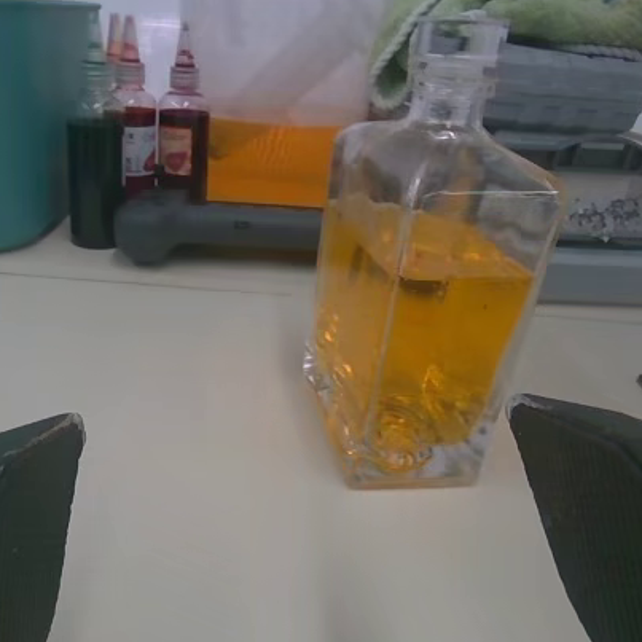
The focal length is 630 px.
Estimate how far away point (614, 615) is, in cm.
7.5
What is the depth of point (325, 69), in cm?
45.9
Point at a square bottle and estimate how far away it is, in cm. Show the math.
Pixel: (434, 257)
Endpoints: (404, 486), (469, 19)
Size in the image = √((469 - 404)² + (486 - 19)²) = 472 px
Actual size ≈ 15.8 cm
Depth = focal length × actual size / size in the image = 630 × 15.8 / 472 = 21.1 cm
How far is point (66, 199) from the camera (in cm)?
47.2
